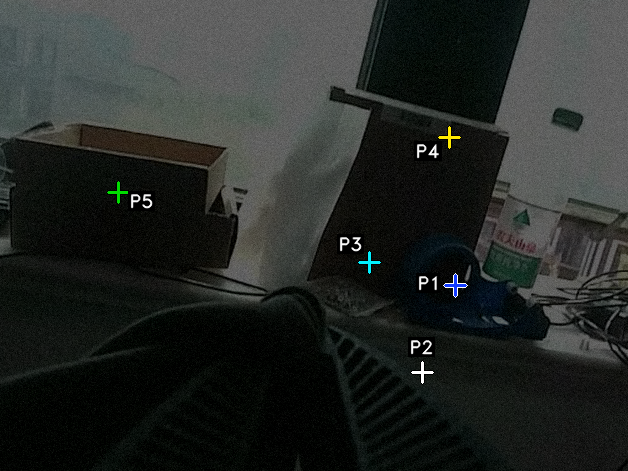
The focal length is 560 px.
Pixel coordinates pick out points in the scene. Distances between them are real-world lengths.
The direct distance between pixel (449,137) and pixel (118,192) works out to 0.344 meters.
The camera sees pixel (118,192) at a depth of 0.559 meters.
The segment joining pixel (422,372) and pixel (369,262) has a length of 0.132 meters.
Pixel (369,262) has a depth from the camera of 0.612 meters.
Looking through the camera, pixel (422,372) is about 0.604 meters away.
